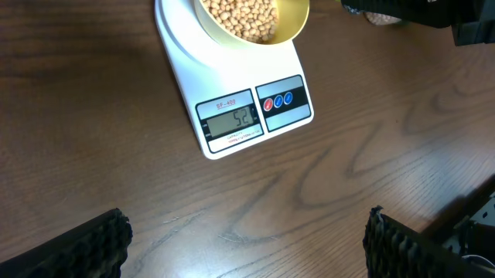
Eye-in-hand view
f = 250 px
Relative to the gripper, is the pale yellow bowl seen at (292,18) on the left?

No

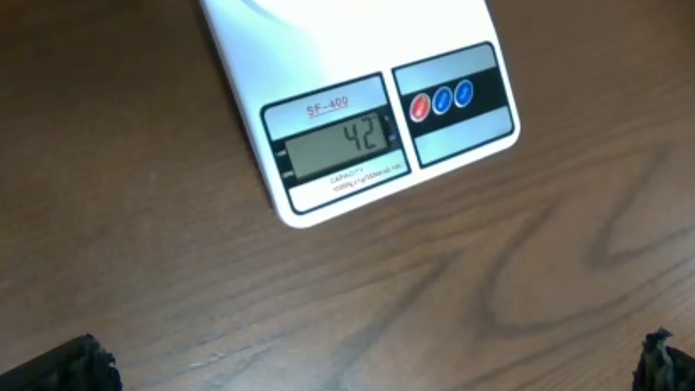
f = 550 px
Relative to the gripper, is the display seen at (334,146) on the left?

Yes

